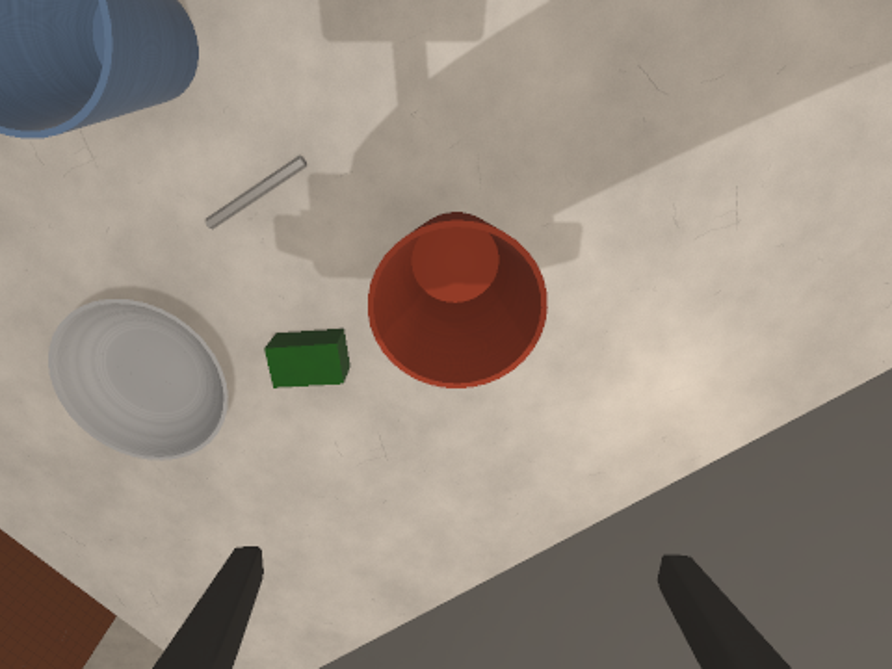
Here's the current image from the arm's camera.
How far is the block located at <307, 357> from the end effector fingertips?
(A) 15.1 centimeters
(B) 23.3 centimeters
B
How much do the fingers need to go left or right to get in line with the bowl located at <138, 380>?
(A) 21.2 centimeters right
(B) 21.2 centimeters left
B
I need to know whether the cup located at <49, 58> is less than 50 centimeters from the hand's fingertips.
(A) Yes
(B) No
A
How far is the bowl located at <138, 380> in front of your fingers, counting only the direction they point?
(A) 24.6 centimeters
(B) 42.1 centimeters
A
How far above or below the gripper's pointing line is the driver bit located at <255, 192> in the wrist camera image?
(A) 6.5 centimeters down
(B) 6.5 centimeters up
B
